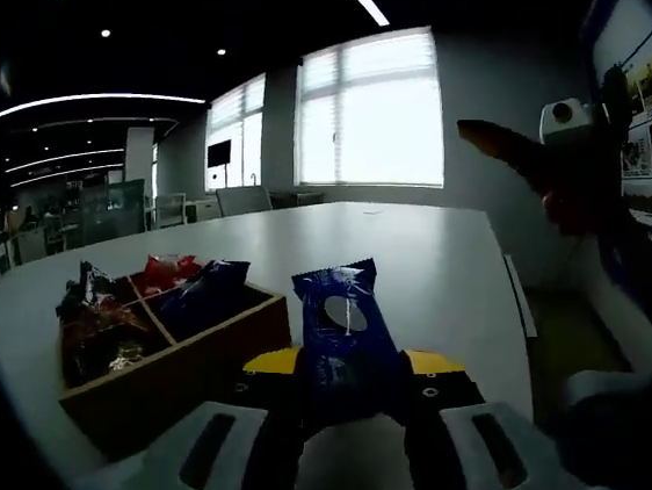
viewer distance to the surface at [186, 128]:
14 ft
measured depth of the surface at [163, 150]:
17 ft
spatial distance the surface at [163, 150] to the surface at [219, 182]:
11 ft
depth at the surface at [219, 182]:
12 ft
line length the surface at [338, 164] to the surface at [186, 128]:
13 ft
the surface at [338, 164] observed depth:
8 ft
